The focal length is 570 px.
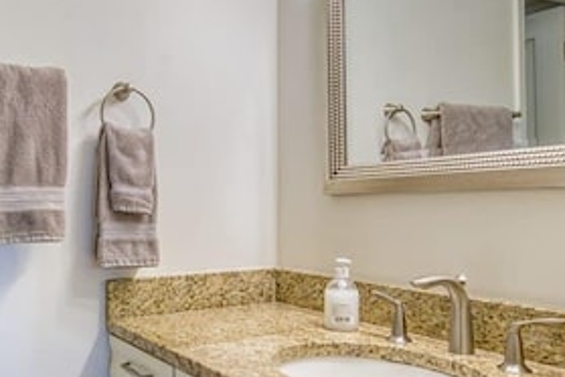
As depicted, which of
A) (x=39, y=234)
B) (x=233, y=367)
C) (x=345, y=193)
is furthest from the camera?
(x=345, y=193)

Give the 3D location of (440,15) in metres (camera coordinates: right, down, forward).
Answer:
(0.35, -0.40, 1.41)

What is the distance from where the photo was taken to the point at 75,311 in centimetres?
140

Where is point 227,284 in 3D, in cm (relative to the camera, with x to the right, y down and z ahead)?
(-17, 29, 167)

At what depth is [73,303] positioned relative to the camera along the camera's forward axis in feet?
4.57

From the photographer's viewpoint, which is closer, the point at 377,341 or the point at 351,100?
the point at 377,341

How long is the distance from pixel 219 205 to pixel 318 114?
39cm

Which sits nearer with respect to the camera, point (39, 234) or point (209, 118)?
point (39, 234)

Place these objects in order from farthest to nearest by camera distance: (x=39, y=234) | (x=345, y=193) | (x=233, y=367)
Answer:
(x=345, y=193)
(x=39, y=234)
(x=233, y=367)

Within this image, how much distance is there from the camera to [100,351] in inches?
56.2

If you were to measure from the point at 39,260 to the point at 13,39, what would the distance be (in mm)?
548

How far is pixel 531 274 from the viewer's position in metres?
1.20

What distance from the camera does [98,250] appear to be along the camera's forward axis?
137 centimetres

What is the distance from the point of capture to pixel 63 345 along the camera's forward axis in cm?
137

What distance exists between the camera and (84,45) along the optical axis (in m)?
1.46

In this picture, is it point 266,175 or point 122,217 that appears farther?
point 266,175

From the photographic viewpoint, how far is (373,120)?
5.09ft

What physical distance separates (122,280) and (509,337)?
921 millimetres

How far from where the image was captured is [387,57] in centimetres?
154

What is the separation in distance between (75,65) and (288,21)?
0.70 meters

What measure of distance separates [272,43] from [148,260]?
0.83 m

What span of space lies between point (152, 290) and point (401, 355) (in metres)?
0.68

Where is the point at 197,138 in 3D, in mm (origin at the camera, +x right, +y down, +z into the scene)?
(-256, -140, 1647)
